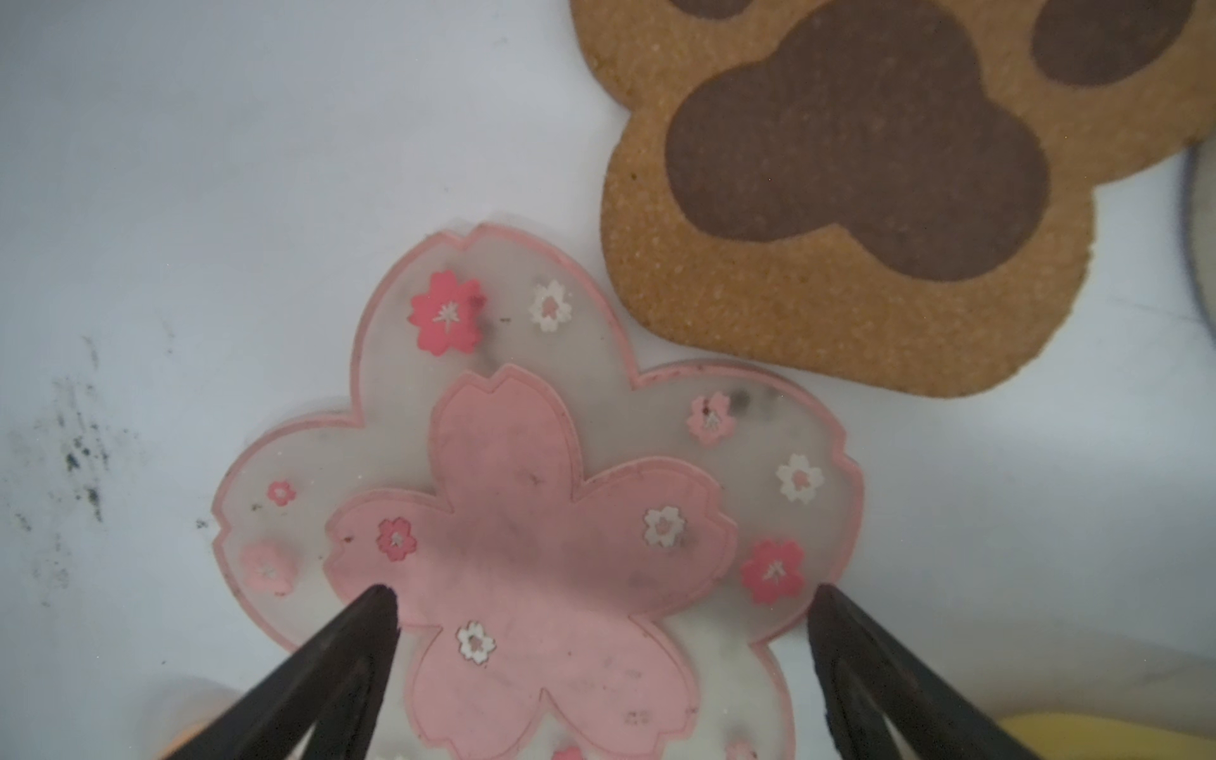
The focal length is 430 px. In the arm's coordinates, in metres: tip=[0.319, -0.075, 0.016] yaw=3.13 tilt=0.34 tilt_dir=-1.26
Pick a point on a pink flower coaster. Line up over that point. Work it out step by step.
Pink flower coaster: at (597, 539)
Going straight down, the gripper lands at: (602, 586)
Error right in the picture ≈ -0.001 m
Error up in the picture ≈ 0.012 m
Picture right, in the arm's axes = (cos(yaw), sin(yaw)) = (cos(3.13), sin(3.13)) = (-1.000, 0.012)
Picture up, in the arm's axes = (-sin(yaw), cos(yaw)) = (-0.012, -1.000)
Move = error right * picture right + error up * picture up = -0.001 * (-1.000, 0.012) + 0.012 * (-0.012, -1.000) = (0.001, -0.012) m
Target = tip + move = (0.319, -0.075) + (0.001, -0.012) = (0.320, -0.087) m
Length of the move = sqrt(0.001^2 + (-0.012)^2) = 0.012 m
Lined up already (within 0.02 m)? 0.012 < 0.02, so yes
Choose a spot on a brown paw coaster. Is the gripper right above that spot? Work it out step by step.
Brown paw coaster: at (863, 156)
Going straight down, the gripper lands at: (602, 586)
Error right in the picture ≈ 0.050 m
Error up in the picture ≈ 0.090 m
Picture right, in the arm's axes = (cos(yaw), sin(yaw)) = (cos(3.13), sin(3.13)) = (-1.000, 0.012)
Picture up, in the arm's axes = (-sin(yaw), cos(yaw)) = (-0.012, -1.000)
Move = error right * picture right + error up * picture up = 0.050 * (-1.000, 0.012) + 0.090 * (-0.012, -1.000) = (-0.051, -0.089) m
Target = tip + move = (0.319, -0.075) + (-0.051, -0.089) = (0.268, -0.164) m
Length of the move = sqrt((-0.051)^2 + (-0.089)^2) = 0.103 m
Lined up (within 0.02 m)? 0.103 >= 0.02, so no
